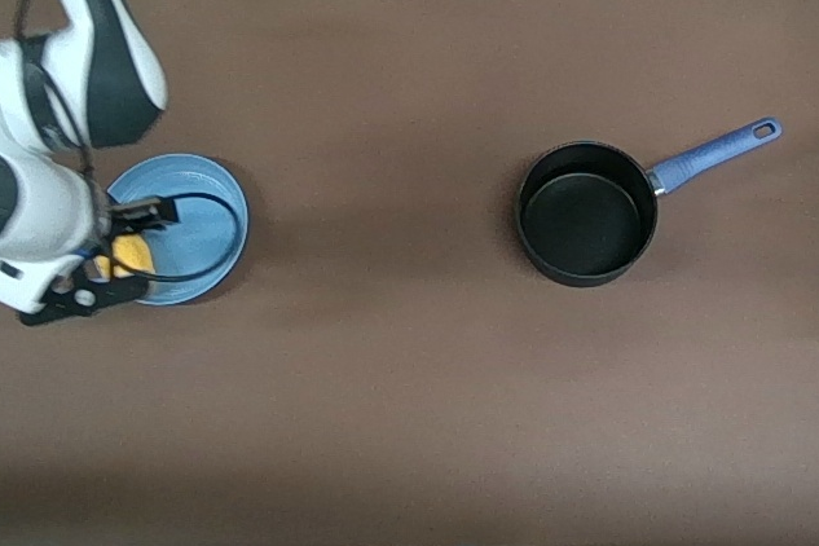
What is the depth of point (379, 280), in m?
1.069
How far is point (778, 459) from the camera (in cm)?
100.0
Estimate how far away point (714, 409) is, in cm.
101.7
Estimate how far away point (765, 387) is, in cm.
102.6
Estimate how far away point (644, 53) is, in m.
1.174
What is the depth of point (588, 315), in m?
1.056
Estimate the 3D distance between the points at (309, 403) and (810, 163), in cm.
71.1
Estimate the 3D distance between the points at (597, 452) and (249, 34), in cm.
72.9
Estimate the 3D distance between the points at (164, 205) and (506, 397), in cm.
45.3
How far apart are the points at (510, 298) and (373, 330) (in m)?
0.175
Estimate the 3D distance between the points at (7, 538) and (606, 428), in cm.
70.6
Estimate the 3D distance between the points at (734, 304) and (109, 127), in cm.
74.2
